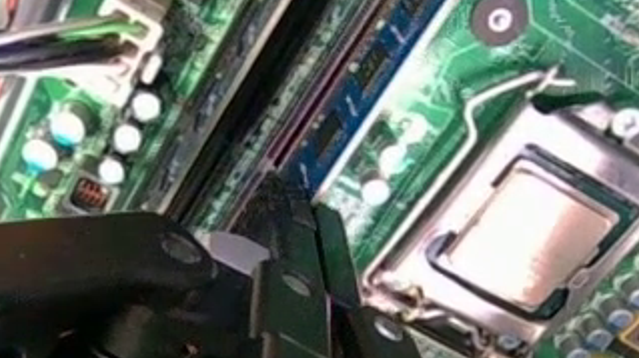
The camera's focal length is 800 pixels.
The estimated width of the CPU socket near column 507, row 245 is 6.5cm.
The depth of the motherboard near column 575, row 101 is 17.4cm.
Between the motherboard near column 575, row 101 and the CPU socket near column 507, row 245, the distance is 3.6cm.
